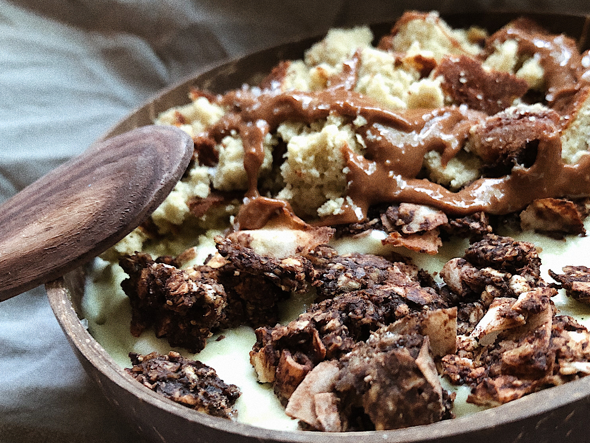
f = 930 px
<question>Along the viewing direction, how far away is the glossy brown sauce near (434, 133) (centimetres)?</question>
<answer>~19.1 centimeters.</answer>
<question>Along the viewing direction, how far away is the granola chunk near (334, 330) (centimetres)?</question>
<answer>~16.1 centimeters.</answer>
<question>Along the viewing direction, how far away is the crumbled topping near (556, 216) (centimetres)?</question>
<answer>~18.3 centimeters.</answer>
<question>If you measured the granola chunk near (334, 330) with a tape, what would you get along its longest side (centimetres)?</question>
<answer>~3.4 centimeters.</answer>
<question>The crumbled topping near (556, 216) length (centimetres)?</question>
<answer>~1.4 centimeters.</answer>
